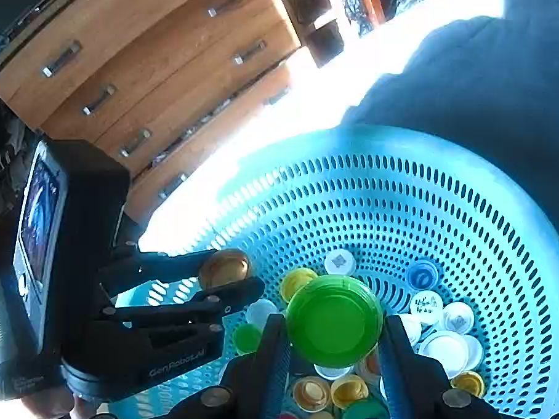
Q: To grasp the green cap, what opening width is needed in millimeters? Leave out the unit.
A: 30
Q: Which has the larger depth value, the green cap or the basket?
A: basket
Q: Looking at this photo, what's the depth of the wooden dresser in millimeters? Leave out the unit.
A: 817
